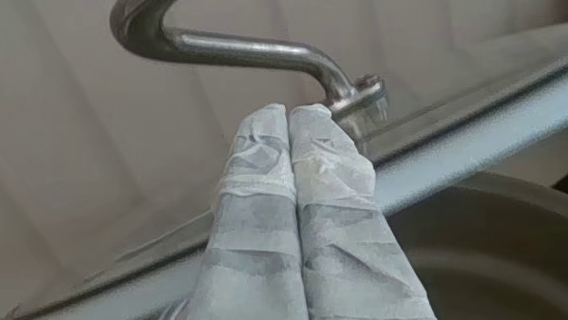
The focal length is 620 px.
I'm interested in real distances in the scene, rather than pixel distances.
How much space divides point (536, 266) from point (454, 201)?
0.213 ft

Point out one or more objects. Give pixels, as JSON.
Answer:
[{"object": "lid", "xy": [529, 99]}]

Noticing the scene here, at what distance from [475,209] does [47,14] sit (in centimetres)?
28.8

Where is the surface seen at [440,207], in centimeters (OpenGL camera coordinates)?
(10.2, -3.1, -41.7)

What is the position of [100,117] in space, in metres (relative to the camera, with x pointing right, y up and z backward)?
(-0.117, 0.027, -0.383)

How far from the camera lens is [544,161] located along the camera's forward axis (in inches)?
21.97

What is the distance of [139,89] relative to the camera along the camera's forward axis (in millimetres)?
389

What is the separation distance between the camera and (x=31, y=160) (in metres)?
0.37

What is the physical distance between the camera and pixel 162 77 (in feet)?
1.29

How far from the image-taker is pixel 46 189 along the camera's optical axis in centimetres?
38.7

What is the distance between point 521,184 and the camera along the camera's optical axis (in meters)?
0.39

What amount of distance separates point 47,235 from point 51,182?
0.04 metres

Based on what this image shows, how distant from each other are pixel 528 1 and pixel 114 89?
1.256 feet

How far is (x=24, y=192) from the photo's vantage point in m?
0.38

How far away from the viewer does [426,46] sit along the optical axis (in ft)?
1.70
